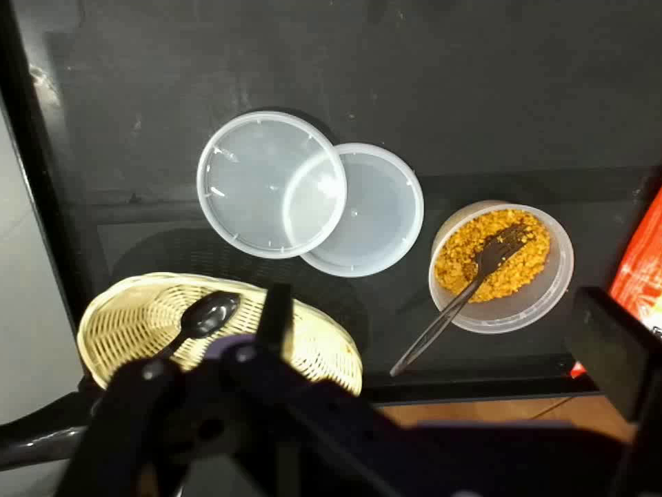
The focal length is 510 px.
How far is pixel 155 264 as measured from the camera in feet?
1.475

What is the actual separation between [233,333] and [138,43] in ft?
0.832

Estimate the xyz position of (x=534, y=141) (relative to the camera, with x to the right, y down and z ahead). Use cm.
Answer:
(16.5, -8.7, 40.6)

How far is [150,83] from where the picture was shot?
38.2 centimetres

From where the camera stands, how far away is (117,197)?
421mm

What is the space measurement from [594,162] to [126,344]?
43.1 centimetres

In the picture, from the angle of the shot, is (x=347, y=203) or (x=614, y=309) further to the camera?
(x=347, y=203)

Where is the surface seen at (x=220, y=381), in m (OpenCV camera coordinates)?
(-0.024, 0.029, 0.110)

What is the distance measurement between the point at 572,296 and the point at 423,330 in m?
0.142

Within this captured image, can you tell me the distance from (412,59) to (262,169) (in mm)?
143

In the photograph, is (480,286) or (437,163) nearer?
(437,163)

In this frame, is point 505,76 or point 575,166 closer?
point 505,76

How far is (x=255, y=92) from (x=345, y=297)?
19.7cm

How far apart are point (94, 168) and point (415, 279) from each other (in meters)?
0.287

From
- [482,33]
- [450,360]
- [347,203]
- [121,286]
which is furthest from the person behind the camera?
[450,360]

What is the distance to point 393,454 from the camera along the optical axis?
7.7 centimetres

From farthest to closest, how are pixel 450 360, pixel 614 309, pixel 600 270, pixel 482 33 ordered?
pixel 450 360 → pixel 600 270 → pixel 482 33 → pixel 614 309

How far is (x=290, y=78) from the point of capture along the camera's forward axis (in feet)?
1.251

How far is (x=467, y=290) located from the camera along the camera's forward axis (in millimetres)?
423

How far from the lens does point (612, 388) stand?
133 mm

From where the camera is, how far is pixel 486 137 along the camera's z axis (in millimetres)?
404

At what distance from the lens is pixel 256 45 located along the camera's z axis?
14.61 inches

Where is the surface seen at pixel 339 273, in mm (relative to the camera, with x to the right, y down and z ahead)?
(8, 22, 444)
